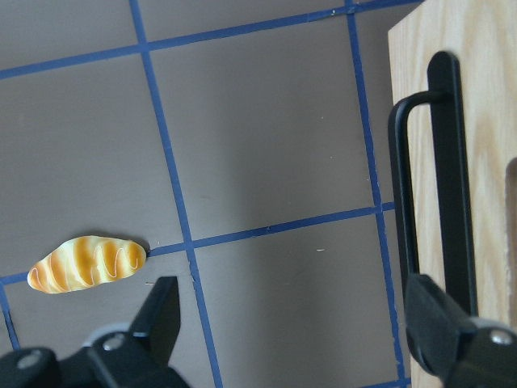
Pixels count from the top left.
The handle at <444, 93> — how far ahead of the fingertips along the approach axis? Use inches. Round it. ~5 in
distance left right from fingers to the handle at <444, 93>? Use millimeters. right 107 mm
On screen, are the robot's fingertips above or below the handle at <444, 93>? below
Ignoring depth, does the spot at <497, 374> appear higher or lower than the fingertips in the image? lower
